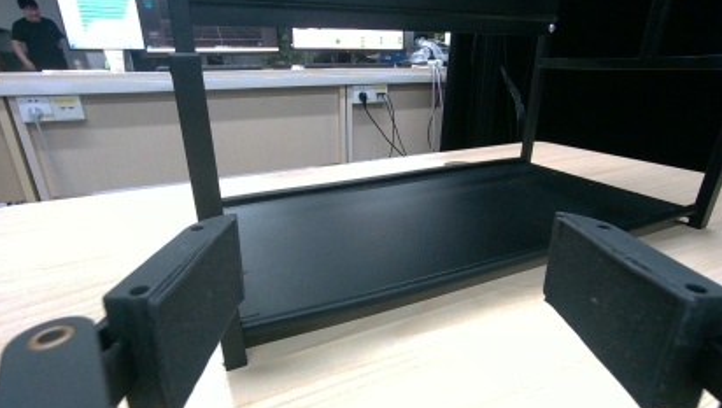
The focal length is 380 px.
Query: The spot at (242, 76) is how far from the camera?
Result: 4.7 ft
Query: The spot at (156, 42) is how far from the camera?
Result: 5.4 ft
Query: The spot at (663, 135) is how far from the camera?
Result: 3.3 ft
